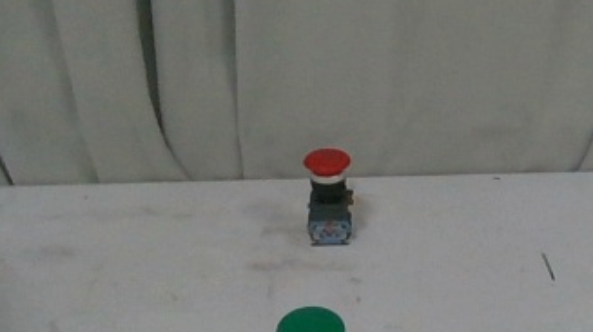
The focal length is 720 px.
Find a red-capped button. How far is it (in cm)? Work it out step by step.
Position in the image: (327, 160)
Edge pixels: (303, 163), (349, 163)
Apparent span = 349 − 303 = 46 px
Physical span ≈ 3.6 cm
Distance = focal length × physical span / apparent span = 720 × 3.6 / 46 = 56.3 cm
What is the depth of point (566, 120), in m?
0.679
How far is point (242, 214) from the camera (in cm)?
65.3
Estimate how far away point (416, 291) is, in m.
0.556
